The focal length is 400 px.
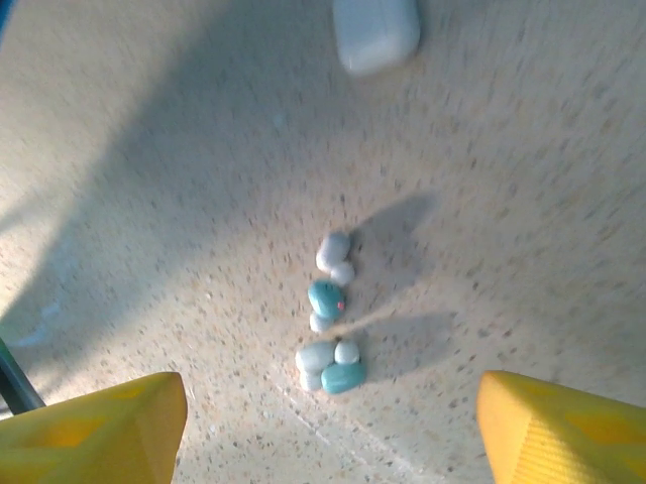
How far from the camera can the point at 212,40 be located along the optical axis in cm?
28.7

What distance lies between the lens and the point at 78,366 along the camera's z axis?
0.307m

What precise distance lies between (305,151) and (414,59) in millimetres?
77

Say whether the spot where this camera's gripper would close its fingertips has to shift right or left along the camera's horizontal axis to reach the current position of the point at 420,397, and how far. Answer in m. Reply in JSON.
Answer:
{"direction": "right", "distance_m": 0.043}

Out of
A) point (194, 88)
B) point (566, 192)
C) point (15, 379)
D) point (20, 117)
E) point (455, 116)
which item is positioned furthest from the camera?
point (20, 117)

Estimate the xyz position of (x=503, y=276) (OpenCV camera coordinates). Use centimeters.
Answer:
(7.8, 1.3, 17.2)

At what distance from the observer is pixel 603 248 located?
156 millimetres

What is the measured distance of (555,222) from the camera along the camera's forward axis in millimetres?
166

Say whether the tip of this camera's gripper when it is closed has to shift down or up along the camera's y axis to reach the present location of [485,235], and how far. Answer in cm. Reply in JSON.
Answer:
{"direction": "up", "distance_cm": 3.9}

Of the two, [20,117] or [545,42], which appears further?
[20,117]

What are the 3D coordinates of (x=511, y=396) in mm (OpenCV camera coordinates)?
(37, 30, 77)

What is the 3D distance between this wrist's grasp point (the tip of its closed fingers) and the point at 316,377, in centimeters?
11.0

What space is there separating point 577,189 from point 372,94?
0.112m

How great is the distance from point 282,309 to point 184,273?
0.274 ft

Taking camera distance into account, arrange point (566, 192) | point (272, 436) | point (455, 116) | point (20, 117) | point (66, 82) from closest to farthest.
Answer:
point (566, 192)
point (455, 116)
point (272, 436)
point (66, 82)
point (20, 117)

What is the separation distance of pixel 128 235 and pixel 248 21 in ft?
0.588

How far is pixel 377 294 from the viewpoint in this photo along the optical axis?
199 millimetres

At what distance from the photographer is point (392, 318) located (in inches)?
7.62

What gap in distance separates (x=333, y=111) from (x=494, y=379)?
0.593ft

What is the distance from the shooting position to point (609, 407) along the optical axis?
71 millimetres

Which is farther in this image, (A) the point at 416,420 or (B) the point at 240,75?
(B) the point at 240,75

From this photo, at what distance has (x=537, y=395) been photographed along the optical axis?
0.075 metres

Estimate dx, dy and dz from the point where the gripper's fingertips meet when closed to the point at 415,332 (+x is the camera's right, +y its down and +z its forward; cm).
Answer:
(4.2, 0.6, 9.4)

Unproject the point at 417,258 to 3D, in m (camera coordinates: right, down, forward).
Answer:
(0.045, 0.006, 0.192)

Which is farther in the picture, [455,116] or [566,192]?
[455,116]

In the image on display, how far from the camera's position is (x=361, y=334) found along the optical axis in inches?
7.86

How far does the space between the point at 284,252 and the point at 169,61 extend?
195 mm
